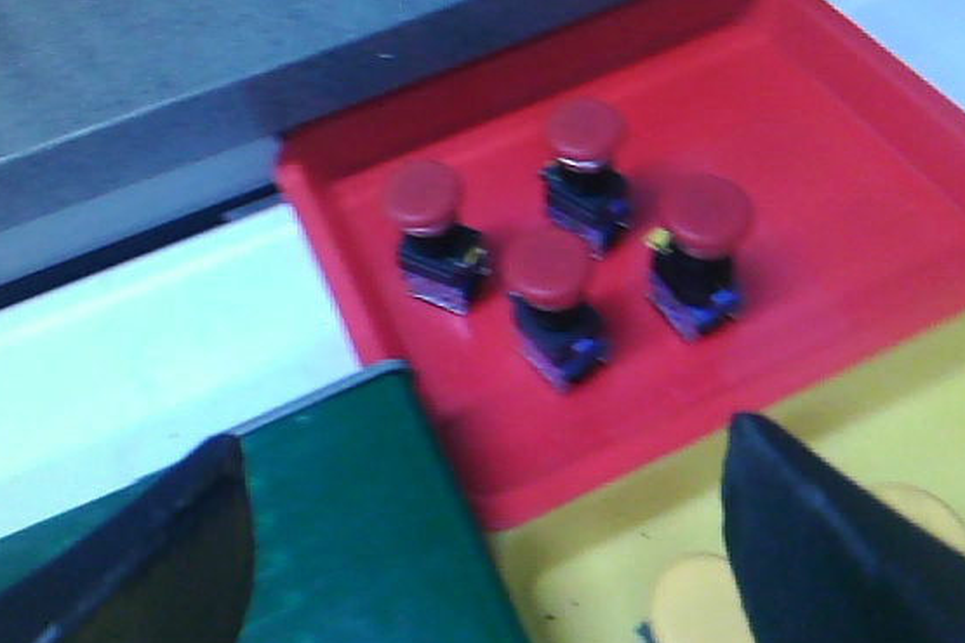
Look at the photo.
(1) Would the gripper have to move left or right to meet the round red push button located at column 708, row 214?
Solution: right
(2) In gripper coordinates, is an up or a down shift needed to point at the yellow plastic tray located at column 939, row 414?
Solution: down
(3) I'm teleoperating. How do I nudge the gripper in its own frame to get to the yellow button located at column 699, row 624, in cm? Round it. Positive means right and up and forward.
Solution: [+6, -13, +11]
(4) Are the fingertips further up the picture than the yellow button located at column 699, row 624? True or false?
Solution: true
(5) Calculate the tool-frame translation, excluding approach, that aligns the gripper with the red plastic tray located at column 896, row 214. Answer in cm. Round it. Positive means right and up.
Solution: [+21, -6]
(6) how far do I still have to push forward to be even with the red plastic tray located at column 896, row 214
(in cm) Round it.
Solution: 32
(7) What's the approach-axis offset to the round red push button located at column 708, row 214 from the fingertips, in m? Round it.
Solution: 0.24
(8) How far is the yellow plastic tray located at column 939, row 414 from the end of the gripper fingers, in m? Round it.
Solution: 0.32
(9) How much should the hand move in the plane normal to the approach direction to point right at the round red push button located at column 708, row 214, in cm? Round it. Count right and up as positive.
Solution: [+9, -4]
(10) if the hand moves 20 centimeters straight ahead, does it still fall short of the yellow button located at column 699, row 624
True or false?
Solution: false
